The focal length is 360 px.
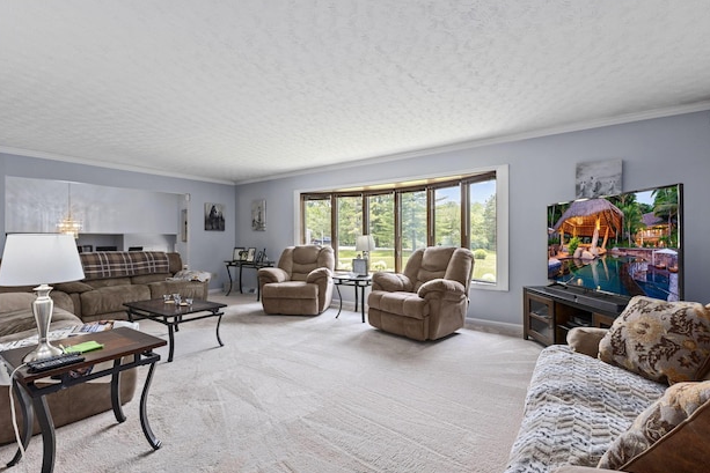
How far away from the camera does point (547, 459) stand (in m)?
1.12

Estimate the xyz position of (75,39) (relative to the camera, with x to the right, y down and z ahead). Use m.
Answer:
(-1.72, -1.21, 2.23)

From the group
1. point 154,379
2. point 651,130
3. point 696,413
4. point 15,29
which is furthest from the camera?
point 651,130

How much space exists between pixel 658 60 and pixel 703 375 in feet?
6.94

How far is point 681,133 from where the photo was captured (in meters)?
3.30

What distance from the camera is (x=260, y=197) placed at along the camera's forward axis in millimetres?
7351

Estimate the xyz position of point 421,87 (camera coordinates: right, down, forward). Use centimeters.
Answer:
(55, -123, 295)

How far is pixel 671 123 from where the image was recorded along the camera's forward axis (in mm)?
3345

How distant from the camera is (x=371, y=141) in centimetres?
459

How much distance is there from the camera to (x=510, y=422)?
2198mm

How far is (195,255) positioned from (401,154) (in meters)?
4.56

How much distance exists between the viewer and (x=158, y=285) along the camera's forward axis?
540cm

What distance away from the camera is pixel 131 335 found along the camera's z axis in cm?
211

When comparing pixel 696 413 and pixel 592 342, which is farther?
pixel 592 342

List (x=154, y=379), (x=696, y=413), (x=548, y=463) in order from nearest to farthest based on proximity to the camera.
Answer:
1. (x=696, y=413)
2. (x=548, y=463)
3. (x=154, y=379)

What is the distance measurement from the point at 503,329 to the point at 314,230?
3737 millimetres

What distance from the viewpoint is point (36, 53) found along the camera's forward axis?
240 centimetres

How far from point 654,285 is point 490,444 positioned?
181 cm

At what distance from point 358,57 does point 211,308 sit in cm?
281

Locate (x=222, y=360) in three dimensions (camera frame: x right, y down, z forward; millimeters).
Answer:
(-1222, 1149, 3337)

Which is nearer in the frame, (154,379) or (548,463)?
(548,463)

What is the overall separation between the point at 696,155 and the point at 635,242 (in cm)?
128

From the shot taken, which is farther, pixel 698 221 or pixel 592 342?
pixel 698 221
